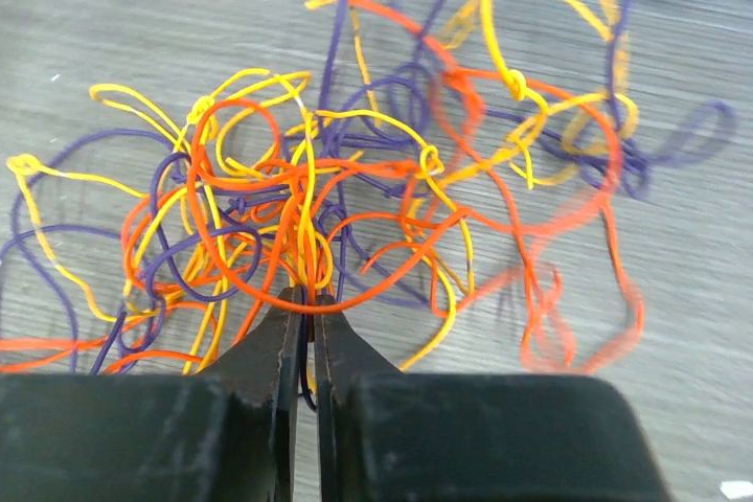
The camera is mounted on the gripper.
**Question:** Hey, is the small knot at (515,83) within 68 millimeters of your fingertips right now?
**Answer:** Nope.

